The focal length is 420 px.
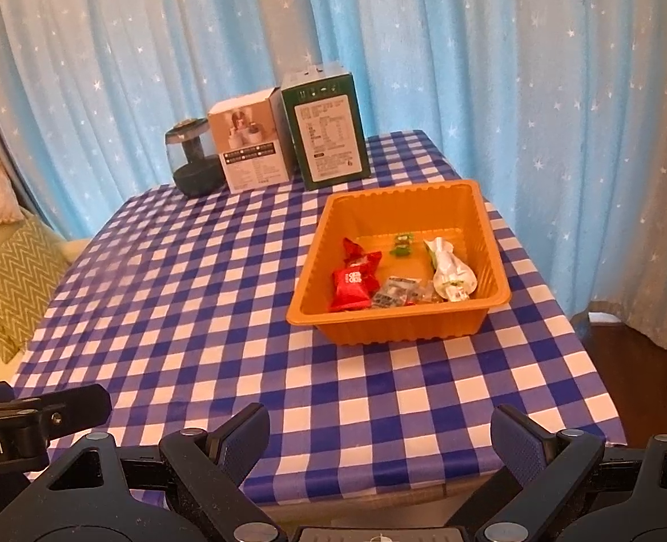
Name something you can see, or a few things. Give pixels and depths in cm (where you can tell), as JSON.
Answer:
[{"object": "white-green pouch", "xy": [453, 273], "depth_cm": 47.3}, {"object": "dark glass jar", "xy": [191, 159]}, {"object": "clear wrapped snack", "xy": [399, 290]}, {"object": "small green candy", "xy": [400, 244], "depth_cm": 57.3}, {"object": "orange tray", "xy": [350, 210], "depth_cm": 61.4}, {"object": "green box", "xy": [328, 127], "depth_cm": 73.8}]

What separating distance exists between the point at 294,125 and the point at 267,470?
0.582 metres

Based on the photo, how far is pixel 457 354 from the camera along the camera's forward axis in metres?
0.410

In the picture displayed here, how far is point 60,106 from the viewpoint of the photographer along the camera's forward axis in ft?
4.000

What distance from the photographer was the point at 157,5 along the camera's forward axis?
941mm

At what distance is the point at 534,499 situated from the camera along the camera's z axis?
59mm

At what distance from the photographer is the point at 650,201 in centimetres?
98.4

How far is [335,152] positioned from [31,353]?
64.9 centimetres

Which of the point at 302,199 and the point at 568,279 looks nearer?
the point at 302,199

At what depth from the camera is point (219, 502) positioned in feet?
0.208

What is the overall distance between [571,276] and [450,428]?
1.000 m

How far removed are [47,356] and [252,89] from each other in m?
0.860

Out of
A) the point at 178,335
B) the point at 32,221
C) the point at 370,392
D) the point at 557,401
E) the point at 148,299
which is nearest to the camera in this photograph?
the point at 557,401

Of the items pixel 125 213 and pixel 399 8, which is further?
pixel 125 213

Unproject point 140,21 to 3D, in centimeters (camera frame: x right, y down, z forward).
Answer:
(-56.2, -71.2, 98.0)

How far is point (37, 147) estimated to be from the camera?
4.349 ft

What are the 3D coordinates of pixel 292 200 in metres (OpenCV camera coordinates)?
(-0.077, -0.131, 0.788)

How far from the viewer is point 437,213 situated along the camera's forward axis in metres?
0.592
